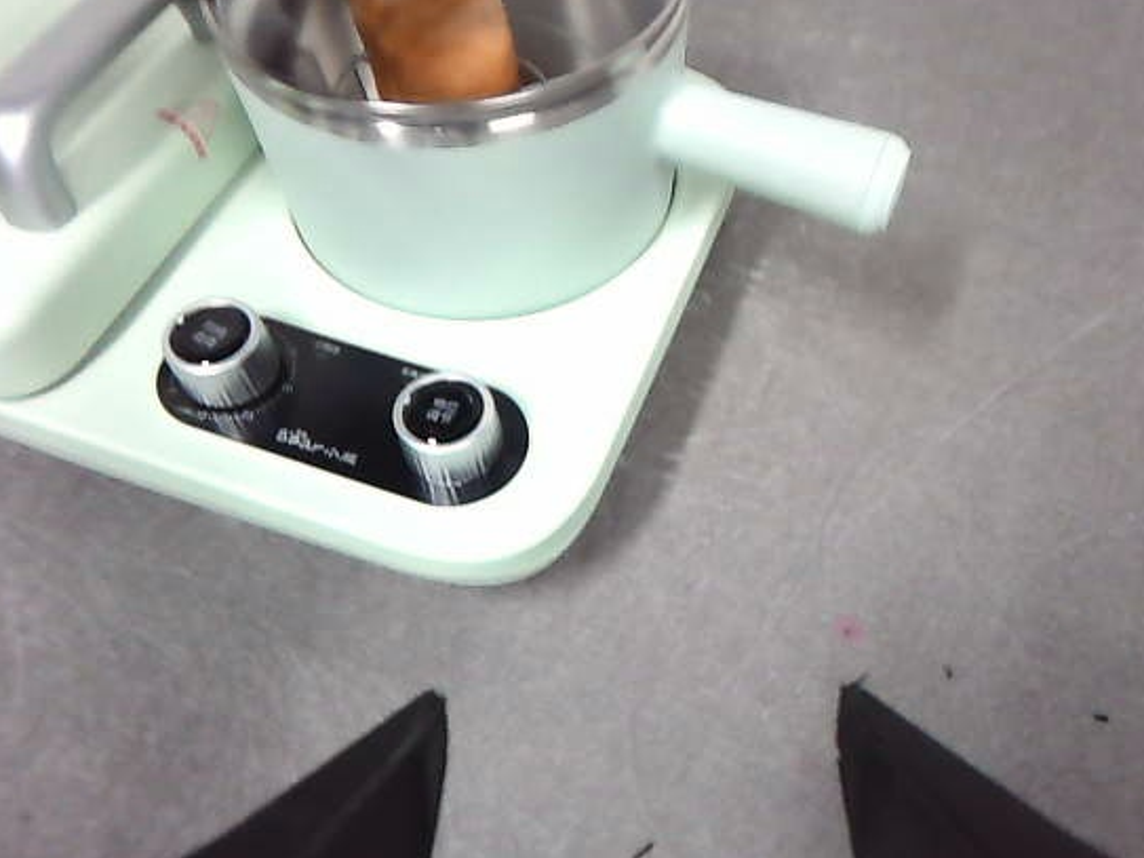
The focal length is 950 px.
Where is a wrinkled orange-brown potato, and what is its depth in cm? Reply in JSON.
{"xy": [435, 36], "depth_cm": 30.8}
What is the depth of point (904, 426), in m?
0.393
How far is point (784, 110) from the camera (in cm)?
31.2
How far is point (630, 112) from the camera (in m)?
0.301
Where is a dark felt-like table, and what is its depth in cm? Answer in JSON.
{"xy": [1041, 519], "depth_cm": 37.1}
